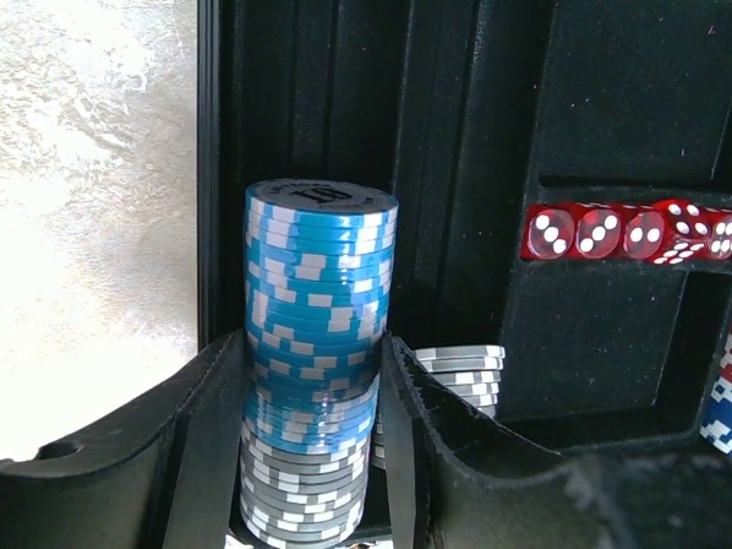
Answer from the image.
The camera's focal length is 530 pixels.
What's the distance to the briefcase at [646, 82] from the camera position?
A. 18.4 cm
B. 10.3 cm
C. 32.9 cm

A. 18.4 cm

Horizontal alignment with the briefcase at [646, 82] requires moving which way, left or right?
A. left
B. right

B. right

